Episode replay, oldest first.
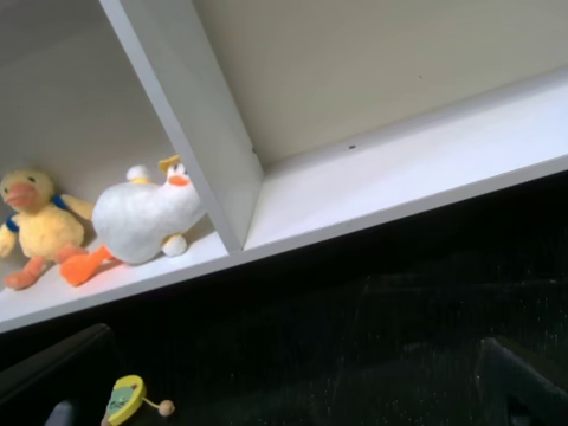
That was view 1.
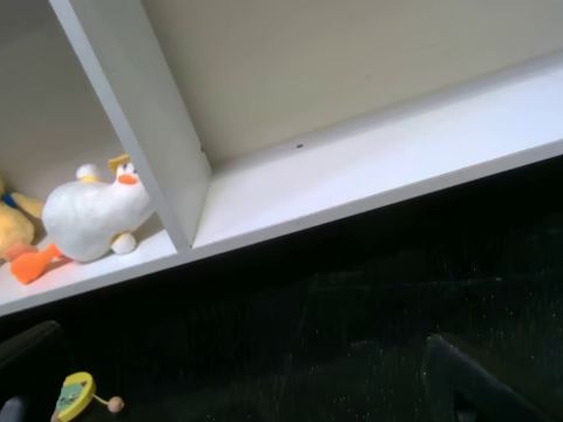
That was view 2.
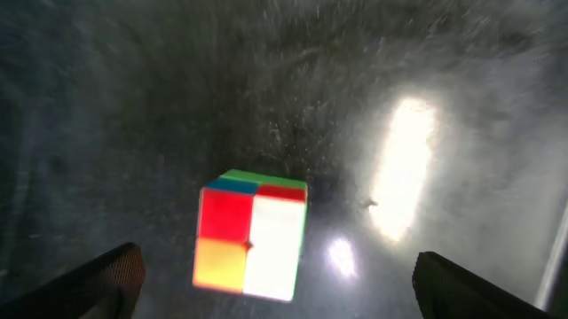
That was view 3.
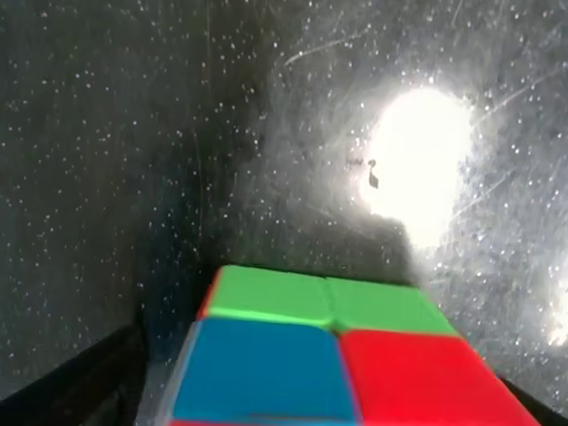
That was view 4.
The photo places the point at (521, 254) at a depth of 4 inches.
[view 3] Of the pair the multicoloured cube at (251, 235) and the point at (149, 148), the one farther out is the point at (149, 148).
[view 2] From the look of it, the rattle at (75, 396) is 12 inches from the camera.
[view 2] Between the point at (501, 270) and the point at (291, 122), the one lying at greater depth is the point at (291, 122).
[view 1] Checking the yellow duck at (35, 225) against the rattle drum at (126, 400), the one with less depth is the rattle drum.
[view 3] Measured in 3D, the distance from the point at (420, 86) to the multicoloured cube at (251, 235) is 5 inches.
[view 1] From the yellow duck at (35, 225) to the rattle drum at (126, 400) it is 9 inches.
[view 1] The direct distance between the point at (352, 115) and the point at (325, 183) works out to 5 inches.
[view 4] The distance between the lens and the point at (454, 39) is 3 inches.
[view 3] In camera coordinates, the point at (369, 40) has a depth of 7 inches.
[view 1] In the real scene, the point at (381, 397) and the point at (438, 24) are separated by 15 inches, point to point.
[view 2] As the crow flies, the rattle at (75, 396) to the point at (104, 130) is 11 inches.
